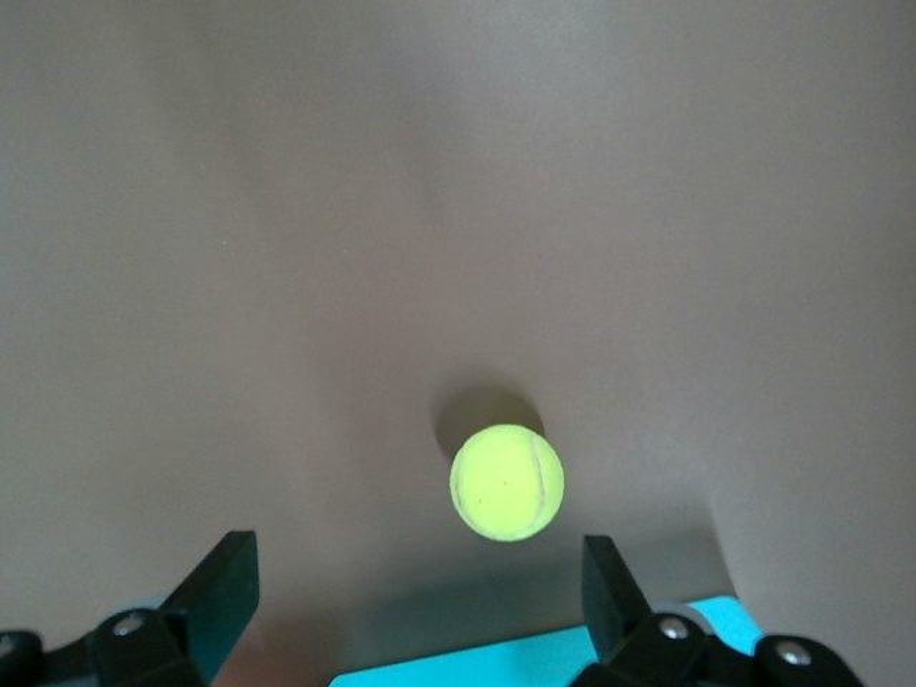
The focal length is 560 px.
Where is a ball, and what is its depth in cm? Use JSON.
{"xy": [508, 481], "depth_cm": 29.7}
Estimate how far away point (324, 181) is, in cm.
33.3
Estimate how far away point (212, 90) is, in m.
0.327
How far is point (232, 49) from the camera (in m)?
0.320
